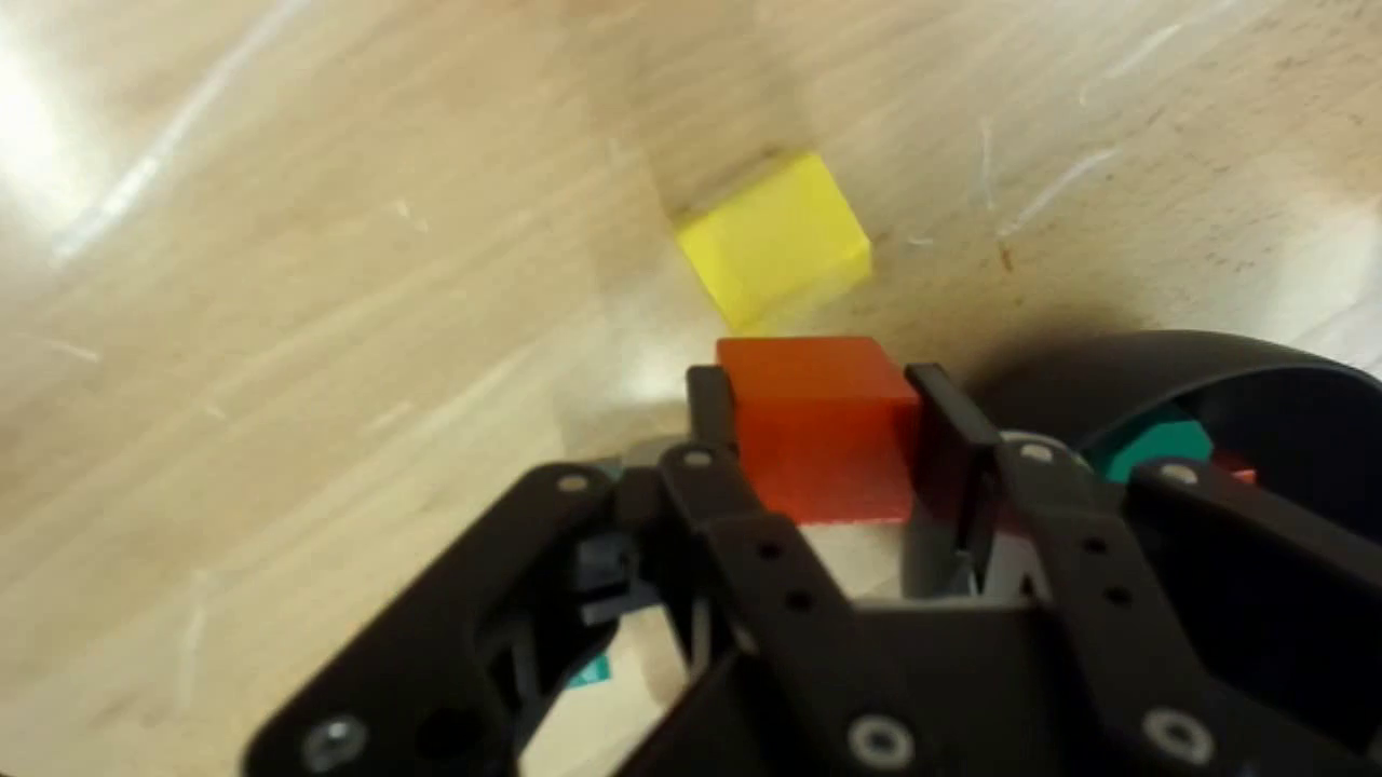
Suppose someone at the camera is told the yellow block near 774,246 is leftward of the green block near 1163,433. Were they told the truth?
yes
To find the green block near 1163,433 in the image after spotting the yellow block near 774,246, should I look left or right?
right
